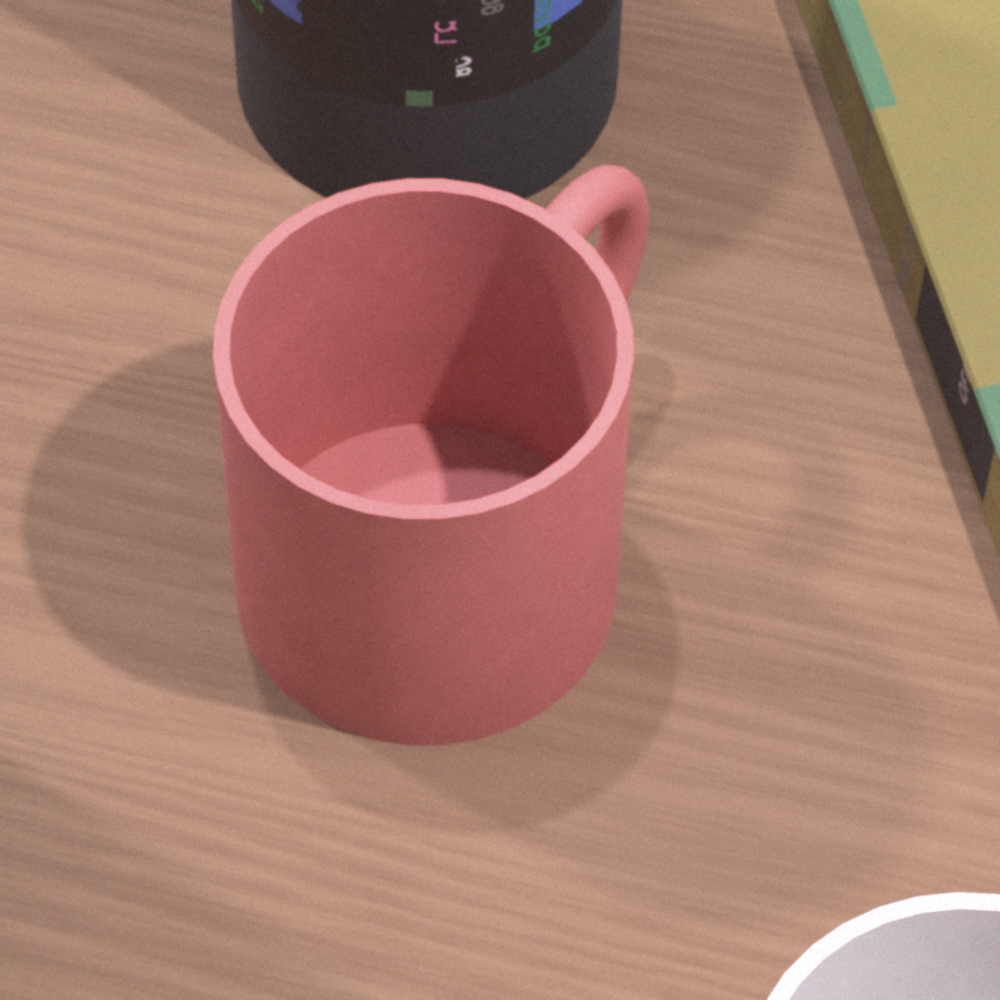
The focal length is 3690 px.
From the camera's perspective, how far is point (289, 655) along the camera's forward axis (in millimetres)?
742

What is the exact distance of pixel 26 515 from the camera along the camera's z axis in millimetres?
781

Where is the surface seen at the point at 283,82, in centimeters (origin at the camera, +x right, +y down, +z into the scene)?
(-4.7, -9.1, 80.6)

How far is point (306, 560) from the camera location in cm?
70.5

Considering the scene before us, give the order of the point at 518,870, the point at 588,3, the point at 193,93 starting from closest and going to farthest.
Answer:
the point at 518,870, the point at 588,3, the point at 193,93

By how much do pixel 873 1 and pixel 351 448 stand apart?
0.16 meters

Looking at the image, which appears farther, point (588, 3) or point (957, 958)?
point (588, 3)

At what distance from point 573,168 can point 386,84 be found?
2.51 inches

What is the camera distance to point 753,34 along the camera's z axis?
0.86 meters

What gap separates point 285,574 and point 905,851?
13.7cm

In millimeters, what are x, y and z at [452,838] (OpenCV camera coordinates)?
(-10, 68, 739)

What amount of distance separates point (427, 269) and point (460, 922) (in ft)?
0.43

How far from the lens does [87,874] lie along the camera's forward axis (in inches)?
28.90

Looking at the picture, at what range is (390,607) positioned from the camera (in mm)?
708

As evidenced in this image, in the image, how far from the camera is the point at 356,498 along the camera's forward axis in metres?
0.68

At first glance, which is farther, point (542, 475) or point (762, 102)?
point (762, 102)

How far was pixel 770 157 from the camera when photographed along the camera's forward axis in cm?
83.7
